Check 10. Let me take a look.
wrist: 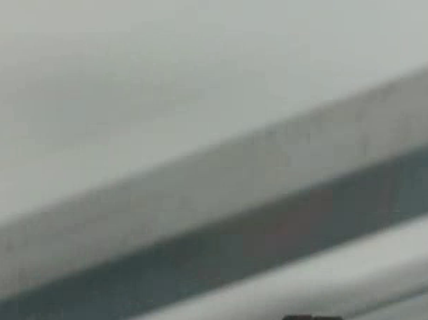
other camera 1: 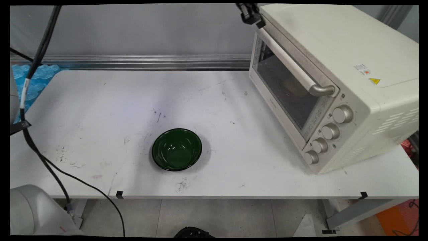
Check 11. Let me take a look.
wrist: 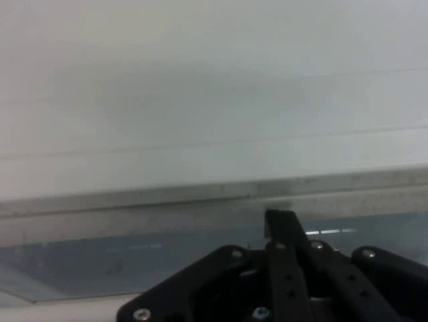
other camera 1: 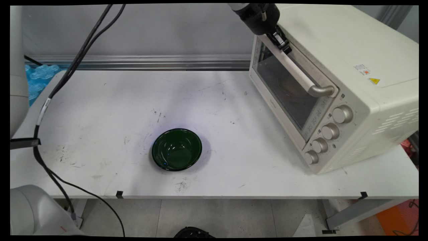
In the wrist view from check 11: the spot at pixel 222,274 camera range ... 12 cm
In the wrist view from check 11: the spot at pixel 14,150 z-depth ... 19 cm
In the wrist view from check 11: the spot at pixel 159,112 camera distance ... 20 cm
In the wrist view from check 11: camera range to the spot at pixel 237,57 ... 21 cm
